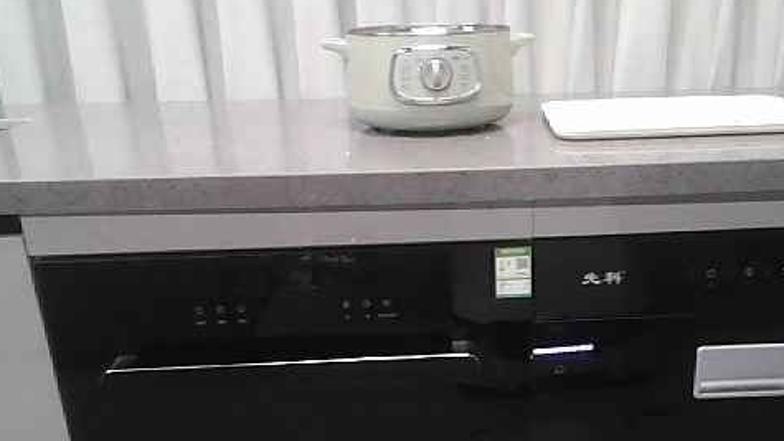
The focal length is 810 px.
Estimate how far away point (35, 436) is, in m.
1.02
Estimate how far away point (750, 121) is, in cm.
113.2
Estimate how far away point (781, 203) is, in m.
0.96
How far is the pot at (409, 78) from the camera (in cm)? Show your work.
Physical size ≈ 23.2 cm
Opposite edges: (347, 78), (512, 78)
Apparent size = 512 - 347 = 165 px
Depth = focal length · physical size / apparent size = 810 · 23.2 / 165 = 113.9 cm
